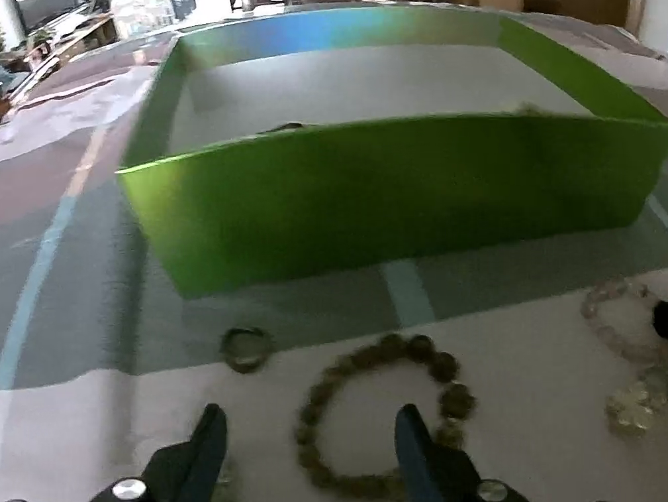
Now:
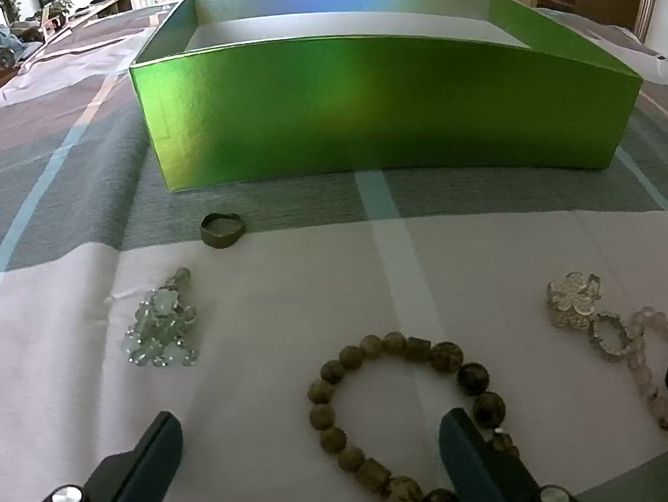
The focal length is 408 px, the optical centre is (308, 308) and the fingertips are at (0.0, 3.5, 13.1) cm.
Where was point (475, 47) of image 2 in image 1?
[503, 121]
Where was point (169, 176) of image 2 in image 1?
[177, 285]
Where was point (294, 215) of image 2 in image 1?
[324, 328]
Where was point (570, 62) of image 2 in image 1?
[606, 122]
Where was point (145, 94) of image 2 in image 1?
[137, 202]
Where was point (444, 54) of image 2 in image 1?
[470, 133]
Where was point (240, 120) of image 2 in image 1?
[254, 225]
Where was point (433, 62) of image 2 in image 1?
[459, 142]
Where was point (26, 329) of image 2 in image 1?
[47, 466]
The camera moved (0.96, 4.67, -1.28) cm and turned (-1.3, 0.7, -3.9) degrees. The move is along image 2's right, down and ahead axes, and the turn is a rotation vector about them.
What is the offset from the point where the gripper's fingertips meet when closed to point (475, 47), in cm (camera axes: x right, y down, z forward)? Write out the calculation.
Match in image 1: (503, 121)
Lens distortion: too large to triangulate
Depth ≈ 14.4 cm
Right of the camera ≈ 7.5 cm
Down from the camera ≈ -11.7 cm
Offset = (right, down, depth) - fingertips = (7.5, -11.7, 14.4) - (0.0, 3.5, 13.1) = (7.5, -15.2, 1.3) cm
Between the fingers? no
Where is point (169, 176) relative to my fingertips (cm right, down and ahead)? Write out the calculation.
Match in image 1: (177, 285)
Lens distortion: too large to triangulate
Depth ≈ 18.6 cm
Right of the camera ≈ -6.9 cm
Down from the camera ≈ -6.5 cm
Offset = (right, down, depth) - fingertips = (-6.9, -6.5, 18.6) - (0.0, 3.5, 13.1) = (-6.9, -10.0, 5.5) cm
Between the fingers? no
